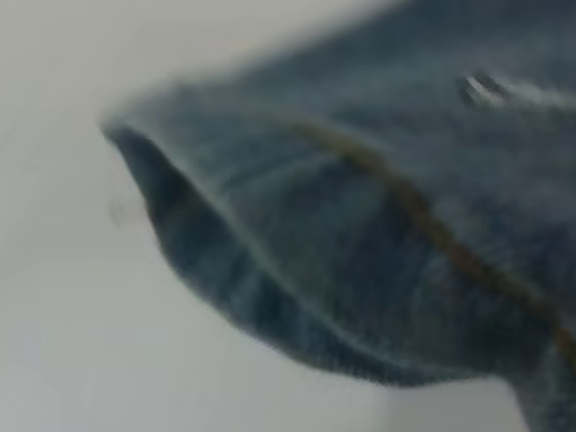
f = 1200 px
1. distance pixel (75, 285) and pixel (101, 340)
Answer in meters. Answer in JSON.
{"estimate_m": 0.014}
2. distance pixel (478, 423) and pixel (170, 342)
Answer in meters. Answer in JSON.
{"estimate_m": 0.071}
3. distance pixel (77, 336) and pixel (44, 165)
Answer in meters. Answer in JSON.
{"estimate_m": 0.041}
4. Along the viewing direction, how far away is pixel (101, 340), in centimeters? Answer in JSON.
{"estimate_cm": 27.7}
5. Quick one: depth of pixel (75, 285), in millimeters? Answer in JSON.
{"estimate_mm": 279}
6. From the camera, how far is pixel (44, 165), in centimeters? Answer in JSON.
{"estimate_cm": 28.1}
